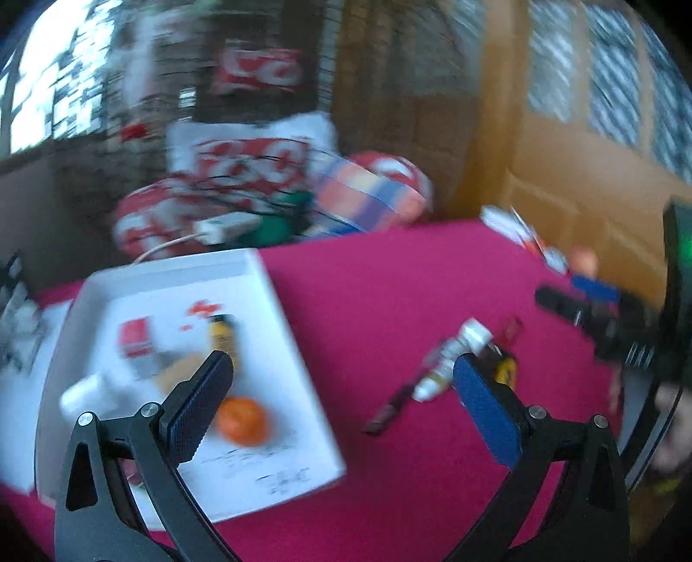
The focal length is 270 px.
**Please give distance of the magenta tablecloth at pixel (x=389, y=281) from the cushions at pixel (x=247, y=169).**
22.9 inches.

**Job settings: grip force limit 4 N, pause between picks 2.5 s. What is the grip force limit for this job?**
The grip force limit is 4 N.

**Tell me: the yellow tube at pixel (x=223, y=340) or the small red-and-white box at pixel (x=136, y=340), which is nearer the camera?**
The small red-and-white box.

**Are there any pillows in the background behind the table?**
Yes, there are several pillows in the background behind the table.

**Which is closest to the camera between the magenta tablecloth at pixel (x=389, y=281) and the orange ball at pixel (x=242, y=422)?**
The orange ball.

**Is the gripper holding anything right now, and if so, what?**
Nothing, it's open and empty.

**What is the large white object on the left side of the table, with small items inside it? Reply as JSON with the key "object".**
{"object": "white tray"}

